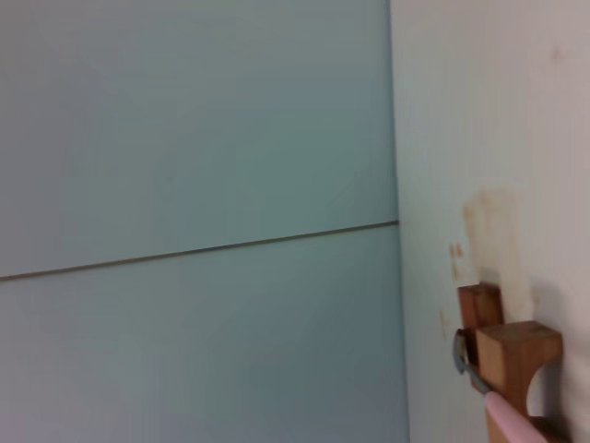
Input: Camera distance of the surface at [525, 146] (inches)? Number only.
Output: 10.8
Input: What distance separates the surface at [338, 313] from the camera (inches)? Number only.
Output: 22.8
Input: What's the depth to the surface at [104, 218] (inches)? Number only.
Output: 20.9
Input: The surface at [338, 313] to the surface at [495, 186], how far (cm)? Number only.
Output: 29.5
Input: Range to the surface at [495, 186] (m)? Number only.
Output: 0.316
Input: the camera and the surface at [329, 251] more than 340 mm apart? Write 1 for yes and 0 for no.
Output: 1
